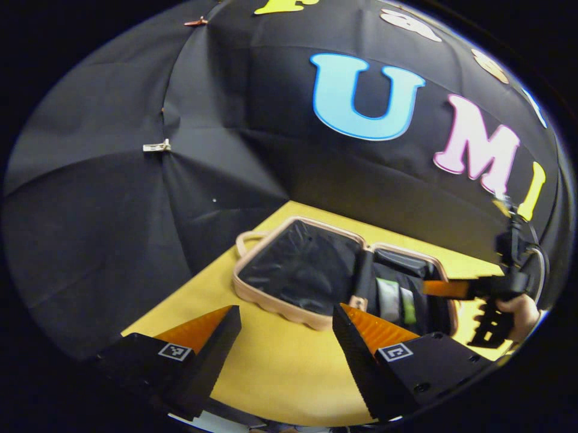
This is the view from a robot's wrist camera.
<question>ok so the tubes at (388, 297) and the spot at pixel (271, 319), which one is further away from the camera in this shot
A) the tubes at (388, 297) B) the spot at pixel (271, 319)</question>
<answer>A</answer>
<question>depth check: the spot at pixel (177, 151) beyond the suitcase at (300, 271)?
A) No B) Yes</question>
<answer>B</answer>
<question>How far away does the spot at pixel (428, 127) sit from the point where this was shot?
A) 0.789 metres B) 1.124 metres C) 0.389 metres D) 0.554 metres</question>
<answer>C</answer>
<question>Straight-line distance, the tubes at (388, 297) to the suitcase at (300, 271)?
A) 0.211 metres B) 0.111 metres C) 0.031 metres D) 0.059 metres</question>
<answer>A</answer>
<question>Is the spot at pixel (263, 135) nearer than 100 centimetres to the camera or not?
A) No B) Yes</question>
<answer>B</answer>
